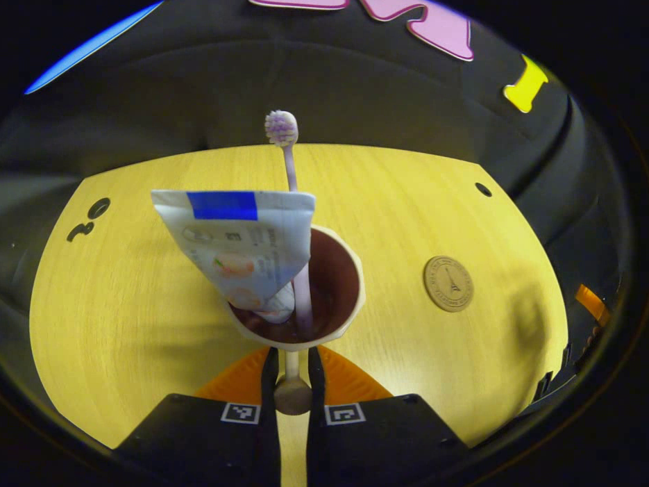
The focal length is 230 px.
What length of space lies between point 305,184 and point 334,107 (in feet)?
0.521

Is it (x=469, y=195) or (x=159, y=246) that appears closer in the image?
(x=159, y=246)

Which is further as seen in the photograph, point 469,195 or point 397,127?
point 469,195

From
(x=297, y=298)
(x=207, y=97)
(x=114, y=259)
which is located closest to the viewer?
(x=297, y=298)

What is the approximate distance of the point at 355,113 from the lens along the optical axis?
1.036ft

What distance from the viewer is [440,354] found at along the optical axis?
206 mm

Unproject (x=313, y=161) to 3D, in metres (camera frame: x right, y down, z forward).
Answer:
(-0.015, -0.157, 0.352)

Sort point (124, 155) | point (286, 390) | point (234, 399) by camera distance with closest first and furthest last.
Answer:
1. point (234, 399)
2. point (286, 390)
3. point (124, 155)

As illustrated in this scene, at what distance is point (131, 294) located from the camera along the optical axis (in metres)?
0.175

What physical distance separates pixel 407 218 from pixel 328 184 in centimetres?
13.2

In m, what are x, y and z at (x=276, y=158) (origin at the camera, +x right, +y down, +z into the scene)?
(-0.076, -0.162, 0.342)

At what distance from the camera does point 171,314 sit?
17.8cm

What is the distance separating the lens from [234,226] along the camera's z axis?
0.060m

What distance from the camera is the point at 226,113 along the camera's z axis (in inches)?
10.31

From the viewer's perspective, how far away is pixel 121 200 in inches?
9.50

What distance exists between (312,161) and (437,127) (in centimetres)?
28.7

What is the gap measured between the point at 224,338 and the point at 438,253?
0.964ft

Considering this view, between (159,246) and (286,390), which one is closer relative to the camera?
(286,390)

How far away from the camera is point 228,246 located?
0.219 feet

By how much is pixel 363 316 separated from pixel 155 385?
237 mm

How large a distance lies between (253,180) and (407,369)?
0.344m

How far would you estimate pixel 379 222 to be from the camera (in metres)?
0.299

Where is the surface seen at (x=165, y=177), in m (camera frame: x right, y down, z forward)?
(-0.256, -0.128, 0.282)
